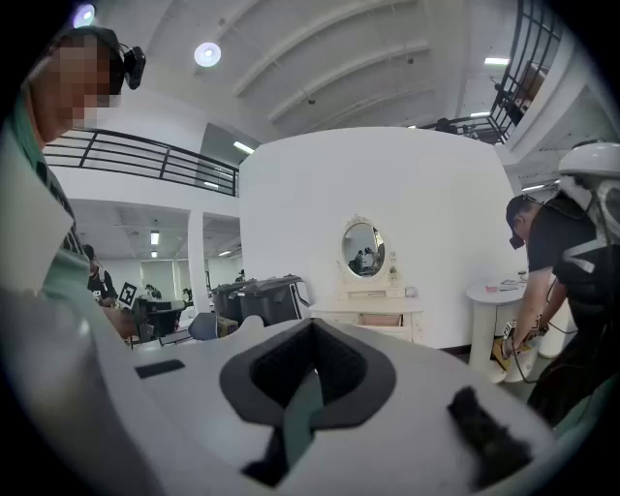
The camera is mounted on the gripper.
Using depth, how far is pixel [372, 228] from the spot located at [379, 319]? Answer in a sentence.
It's about 0.88 meters.
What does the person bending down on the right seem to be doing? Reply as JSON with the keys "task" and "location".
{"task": "handling something low down with their hands", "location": "beside a white table"}
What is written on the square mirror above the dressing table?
The mirror is oval rather than square, and no writing can be seen on it.
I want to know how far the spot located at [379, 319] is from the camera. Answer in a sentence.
Its depth is about 1.03 meters.
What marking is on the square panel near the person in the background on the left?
It has a black and white blocky pattern, like a printed visual marker.
